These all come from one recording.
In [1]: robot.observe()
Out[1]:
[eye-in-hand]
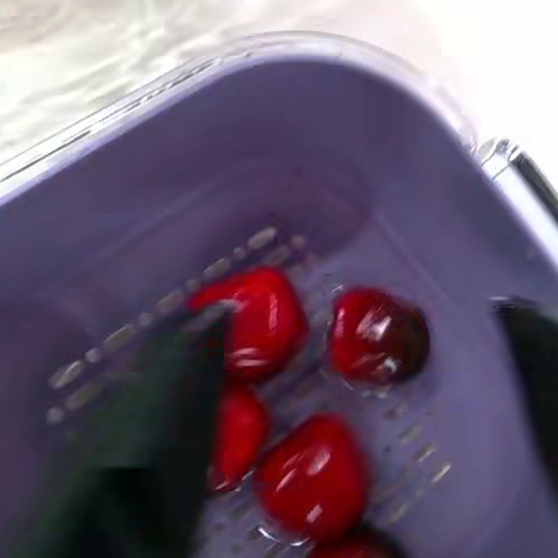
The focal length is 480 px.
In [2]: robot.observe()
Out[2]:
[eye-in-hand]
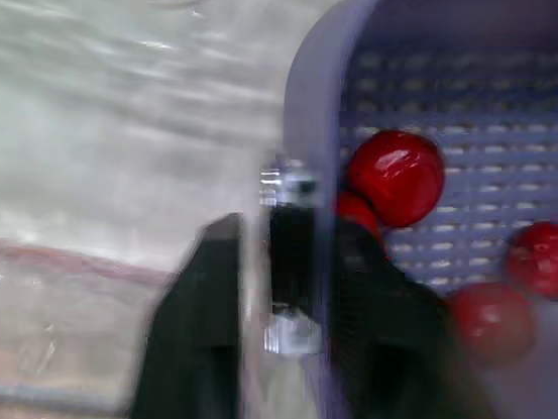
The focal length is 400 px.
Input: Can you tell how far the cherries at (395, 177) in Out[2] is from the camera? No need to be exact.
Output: 0.12 meters or so.
